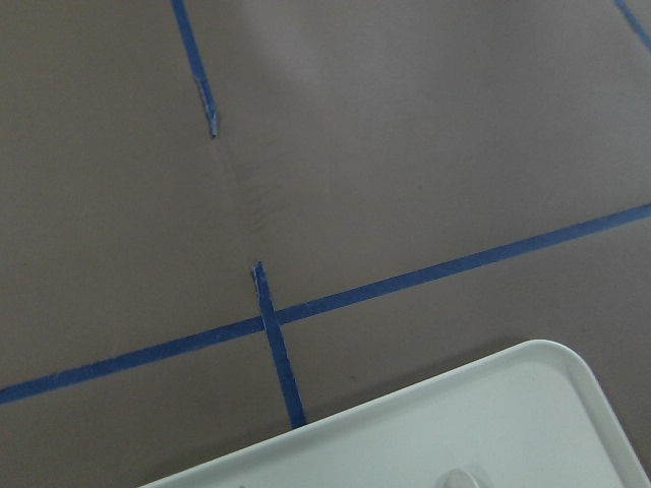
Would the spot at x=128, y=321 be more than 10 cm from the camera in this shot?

Yes

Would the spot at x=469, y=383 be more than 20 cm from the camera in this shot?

Yes

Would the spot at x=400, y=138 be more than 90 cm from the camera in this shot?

No

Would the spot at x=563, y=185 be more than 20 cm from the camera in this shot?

Yes

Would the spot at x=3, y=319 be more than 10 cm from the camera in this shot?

Yes

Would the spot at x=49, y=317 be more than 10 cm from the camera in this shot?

Yes

